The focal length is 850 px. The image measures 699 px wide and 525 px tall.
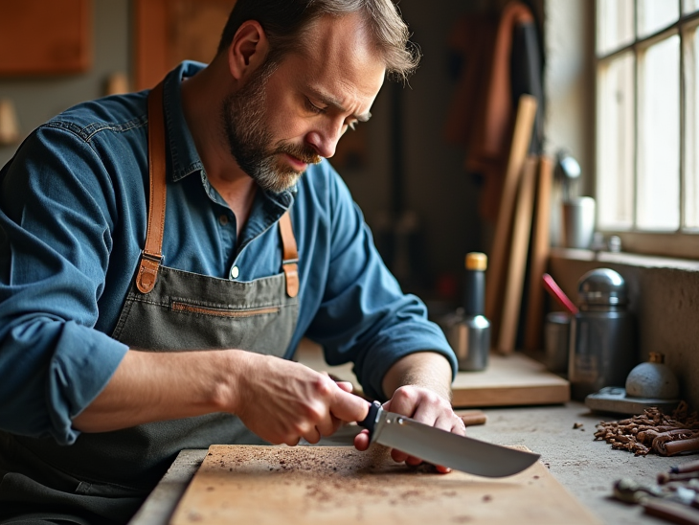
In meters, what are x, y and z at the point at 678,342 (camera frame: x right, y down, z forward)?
(0.71, 0.17, 1.86)

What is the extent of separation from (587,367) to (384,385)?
0.52m

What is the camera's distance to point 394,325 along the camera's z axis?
1944 mm

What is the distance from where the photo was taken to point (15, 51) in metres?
3.96

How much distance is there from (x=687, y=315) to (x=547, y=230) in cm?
95

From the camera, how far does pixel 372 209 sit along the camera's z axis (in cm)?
415

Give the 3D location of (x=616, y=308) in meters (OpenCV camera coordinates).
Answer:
(0.63, 0.11, 2.03)

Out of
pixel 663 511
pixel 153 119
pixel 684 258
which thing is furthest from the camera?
pixel 684 258

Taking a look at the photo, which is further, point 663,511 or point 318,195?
point 318,195

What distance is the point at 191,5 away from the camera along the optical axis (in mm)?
3986

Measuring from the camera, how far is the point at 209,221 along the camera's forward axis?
5.67ft

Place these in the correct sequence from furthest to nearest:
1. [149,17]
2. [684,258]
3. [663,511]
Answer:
[149,17], [684,258], [663,511]

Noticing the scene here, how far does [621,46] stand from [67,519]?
202 cm

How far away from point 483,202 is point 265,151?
1.60 metres

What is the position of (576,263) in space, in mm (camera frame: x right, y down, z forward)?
(651, 4, 2475)

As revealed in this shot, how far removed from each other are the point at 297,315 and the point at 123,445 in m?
0.49

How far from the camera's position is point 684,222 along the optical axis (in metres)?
2.21

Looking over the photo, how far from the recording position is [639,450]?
1.52 metres

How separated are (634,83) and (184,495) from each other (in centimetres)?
190

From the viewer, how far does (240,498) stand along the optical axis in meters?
1.18

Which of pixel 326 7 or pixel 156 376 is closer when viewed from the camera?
pixel 156 376

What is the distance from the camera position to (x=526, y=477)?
1.29 m

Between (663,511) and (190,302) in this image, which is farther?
(190,302)
